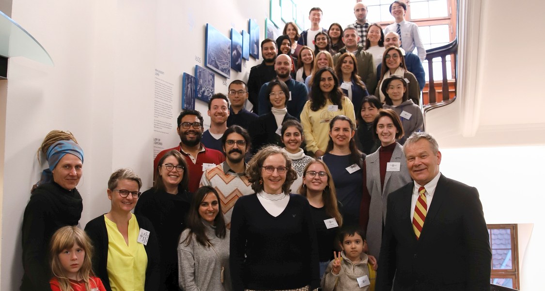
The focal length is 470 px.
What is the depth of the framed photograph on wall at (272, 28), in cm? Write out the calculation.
Opposite edges: (268, 18), (268, 38)
True size ≈ 32.6 cm
Apparent size = 38 - 18 = 20 px
Depth = focal length * true size / apparent size = 470 * 32.6 / 20 = 766.1 cm
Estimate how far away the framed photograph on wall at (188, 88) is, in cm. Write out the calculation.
Opposite edges: (188, 73), (188, 109)
True size ≈ 36.7 cm
Apparent size = 109 - 73 = 36 px
Depth = focal length * true size / apparent size = 470 * 36.7 / 36 = 479.1 cm
